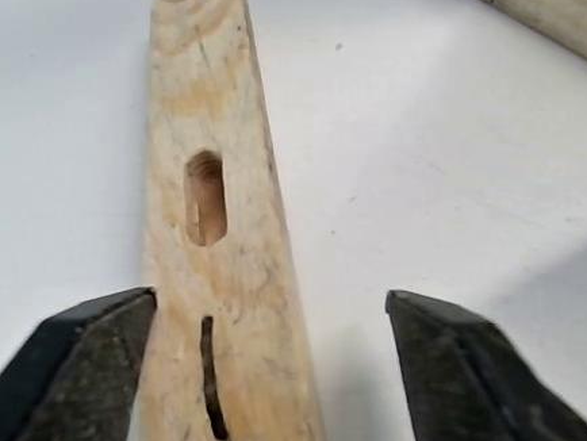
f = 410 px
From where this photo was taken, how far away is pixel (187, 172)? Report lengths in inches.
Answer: Maybe 4.4 in.
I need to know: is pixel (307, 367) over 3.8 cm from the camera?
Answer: Yes.
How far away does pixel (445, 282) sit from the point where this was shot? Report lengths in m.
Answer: The depth is 0.114 m.
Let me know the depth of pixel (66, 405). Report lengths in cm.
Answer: About 5.7 cm.
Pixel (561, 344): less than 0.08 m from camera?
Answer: No.
